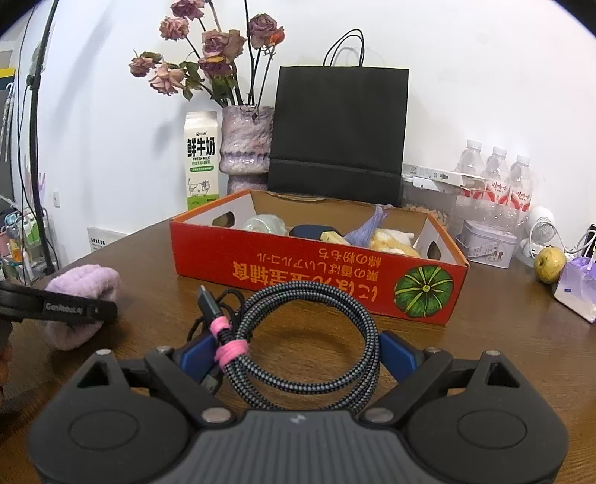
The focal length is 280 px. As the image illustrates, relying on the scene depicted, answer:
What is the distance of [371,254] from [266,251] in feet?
0.343

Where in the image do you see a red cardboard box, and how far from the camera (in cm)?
(317, 267), 27.4 cm

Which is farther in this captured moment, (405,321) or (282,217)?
(282,217)

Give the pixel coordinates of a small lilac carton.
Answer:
(581, 287)

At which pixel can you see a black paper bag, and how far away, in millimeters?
(335, 130), 463 millimeters

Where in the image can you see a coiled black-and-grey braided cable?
(306,335)

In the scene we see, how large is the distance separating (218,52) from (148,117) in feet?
1.595

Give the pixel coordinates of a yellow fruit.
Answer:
(549, 259)

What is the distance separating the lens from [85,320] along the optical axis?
164mm

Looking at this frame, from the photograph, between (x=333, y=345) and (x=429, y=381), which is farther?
(x=333, y=345)

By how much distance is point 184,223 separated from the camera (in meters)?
0.295

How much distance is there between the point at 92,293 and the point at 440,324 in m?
0.347

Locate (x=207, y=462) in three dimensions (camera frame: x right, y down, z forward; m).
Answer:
(-0.017, 0.035, 0.039)

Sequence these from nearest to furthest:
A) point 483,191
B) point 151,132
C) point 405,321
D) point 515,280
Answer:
point 405,321, point 515,280, point 483,191, point 151,132

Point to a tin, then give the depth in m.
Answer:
(488, 241), 0.419 m

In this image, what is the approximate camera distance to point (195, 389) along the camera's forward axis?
0.065 meters

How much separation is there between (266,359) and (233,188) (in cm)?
45.5

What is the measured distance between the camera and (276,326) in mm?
257

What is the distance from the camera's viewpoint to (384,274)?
257 mm

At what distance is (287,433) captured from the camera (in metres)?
0.050

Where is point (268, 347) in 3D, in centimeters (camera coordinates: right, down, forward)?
(-2.7, 6.8, 23.0)

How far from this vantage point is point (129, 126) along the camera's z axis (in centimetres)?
73.6

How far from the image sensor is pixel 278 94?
468mm
